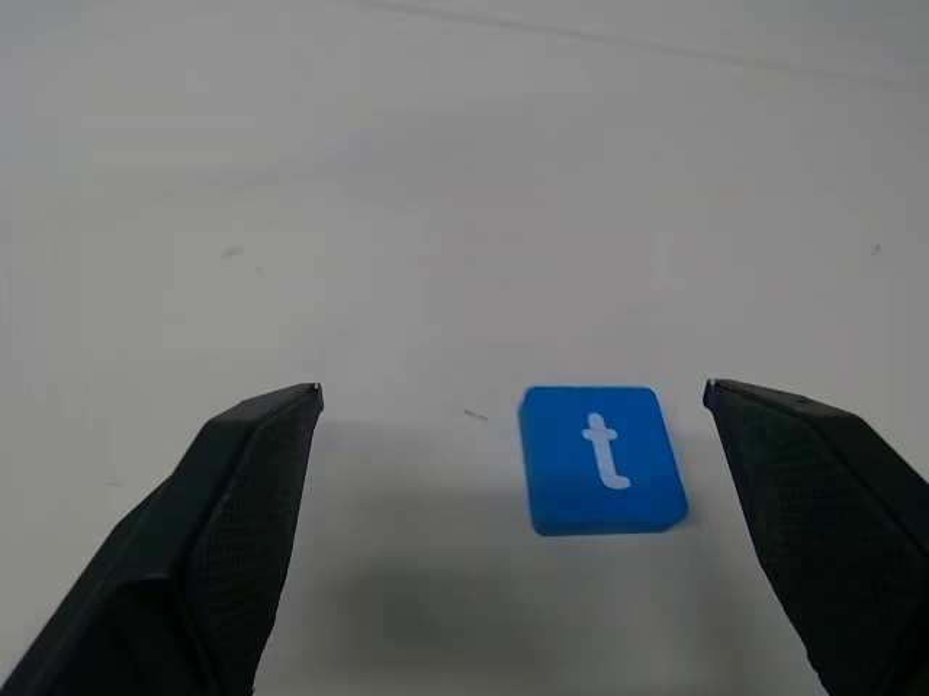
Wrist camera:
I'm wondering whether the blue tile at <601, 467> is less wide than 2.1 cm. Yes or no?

no

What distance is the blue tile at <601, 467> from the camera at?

0.122 m

